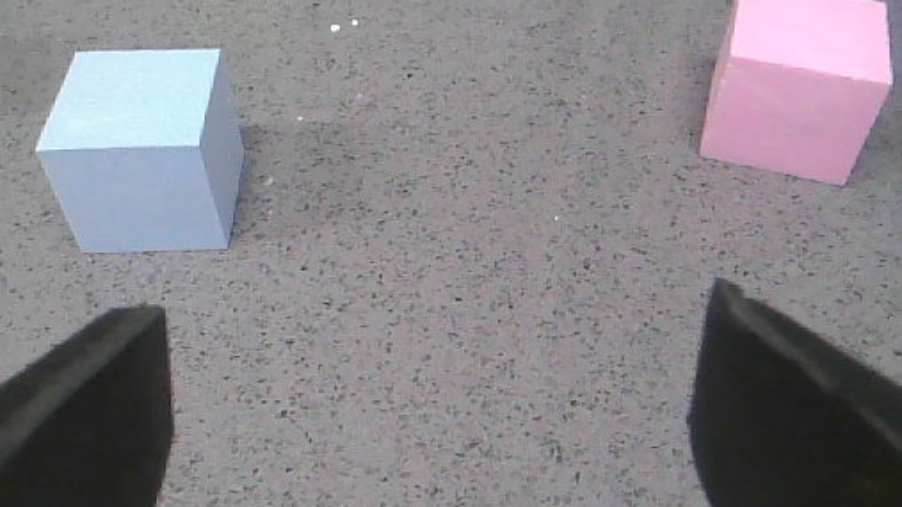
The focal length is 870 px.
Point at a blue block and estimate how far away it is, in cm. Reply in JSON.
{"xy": [139, 152], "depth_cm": 32.8}
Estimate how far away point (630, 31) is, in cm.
47.6
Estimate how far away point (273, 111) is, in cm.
43.3
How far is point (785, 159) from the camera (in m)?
0.39
